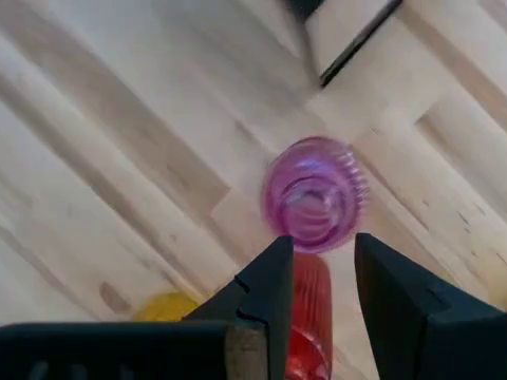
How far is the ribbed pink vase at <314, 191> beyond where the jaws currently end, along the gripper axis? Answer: About 5.1 cm
